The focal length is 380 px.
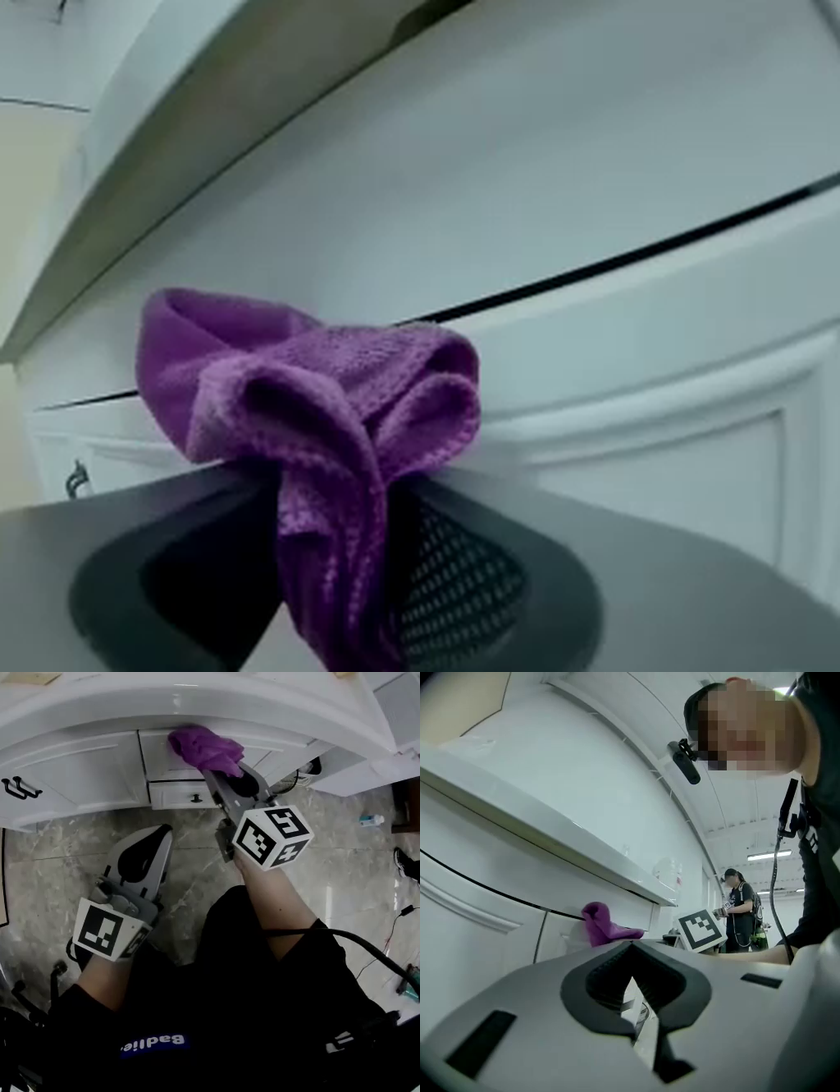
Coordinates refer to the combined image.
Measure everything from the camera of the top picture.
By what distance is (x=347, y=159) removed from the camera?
0.12m

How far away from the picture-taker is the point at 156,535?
58 mm

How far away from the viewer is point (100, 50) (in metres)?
0.97

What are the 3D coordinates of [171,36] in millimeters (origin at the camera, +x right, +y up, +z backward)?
(-78, 95, -85)

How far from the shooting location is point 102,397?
262mm

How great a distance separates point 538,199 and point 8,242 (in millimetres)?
1364

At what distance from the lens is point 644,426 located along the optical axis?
103 mm

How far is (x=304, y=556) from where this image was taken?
0.307 feet

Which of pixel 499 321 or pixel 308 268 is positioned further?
pixel 308 268

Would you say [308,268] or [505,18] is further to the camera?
[308,268]

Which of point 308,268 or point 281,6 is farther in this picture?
point 308,268

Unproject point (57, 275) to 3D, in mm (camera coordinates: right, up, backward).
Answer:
(-261, 34, -205)

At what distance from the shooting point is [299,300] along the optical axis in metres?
0.14

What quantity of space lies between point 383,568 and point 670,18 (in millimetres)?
166

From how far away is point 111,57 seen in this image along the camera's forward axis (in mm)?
942

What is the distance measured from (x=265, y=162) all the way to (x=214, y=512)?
13.0cm

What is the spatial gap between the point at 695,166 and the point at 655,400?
61mm
